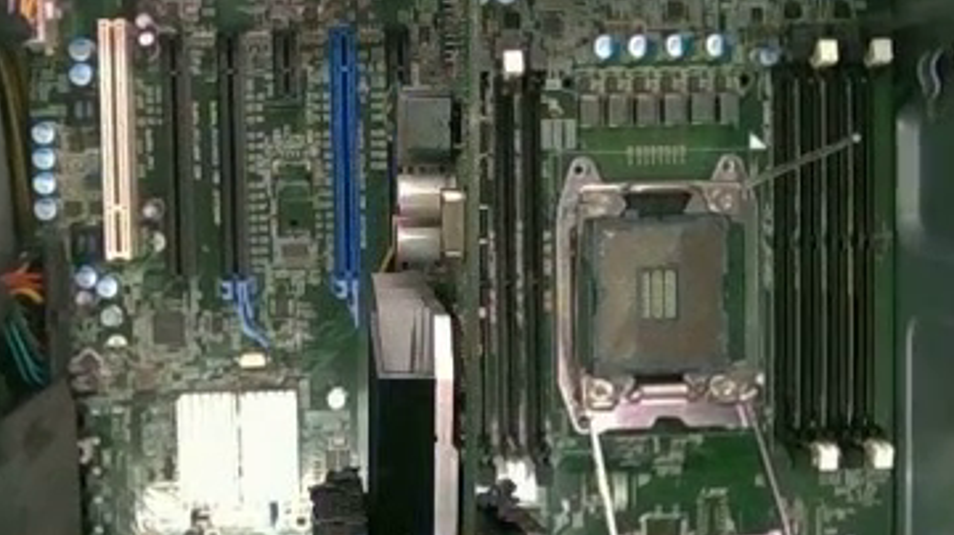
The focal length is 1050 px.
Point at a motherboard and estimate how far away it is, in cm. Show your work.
Location: (592, 107)
Edge pixels: (62, 252), (891, 234)
Size in pixels = √((891 - 62)² + (252 - 234)²) = 829 px
Physical size ≈ 30.9 cm
Distance from the camera = focal length · physical size / size in pixels = 1050 · 30.9 / 829 = 39.1 cm
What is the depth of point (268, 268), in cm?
38.6
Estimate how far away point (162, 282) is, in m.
0.385
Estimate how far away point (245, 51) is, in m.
0.383
